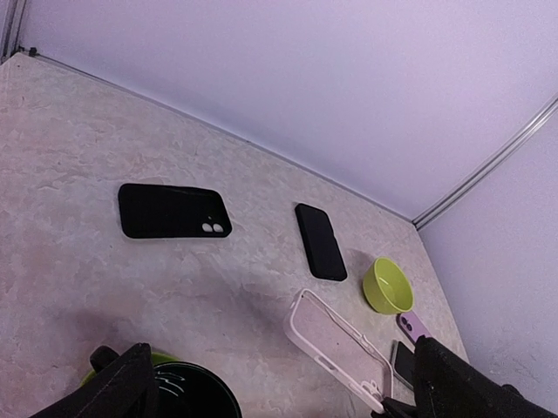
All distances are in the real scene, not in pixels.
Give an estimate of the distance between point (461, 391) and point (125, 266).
Roughly 32.1 centimeters.

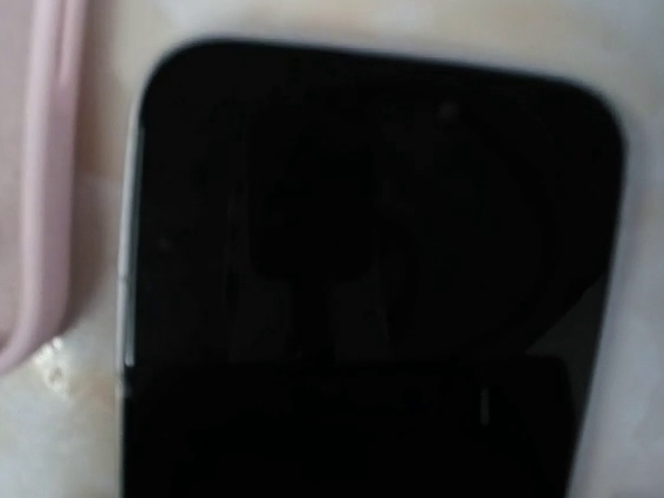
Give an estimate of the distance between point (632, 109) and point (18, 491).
Roughly 12.4 centimeters.

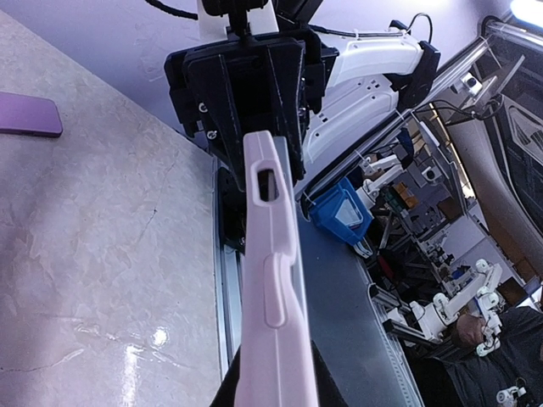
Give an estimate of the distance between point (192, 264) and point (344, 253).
Roughly 56.5 centimeters.

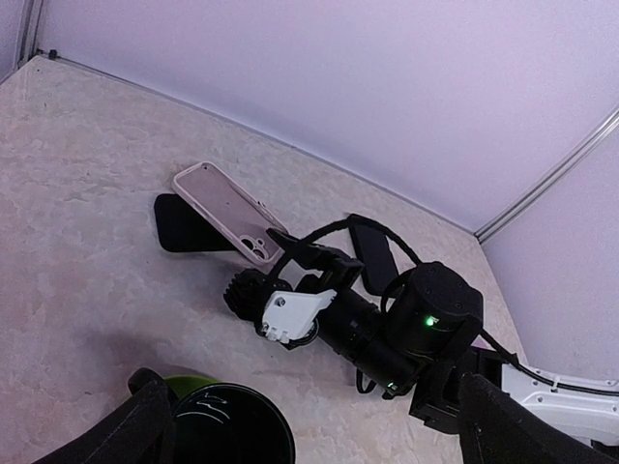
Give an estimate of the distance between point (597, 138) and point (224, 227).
Roughly 95.6 centimeters.

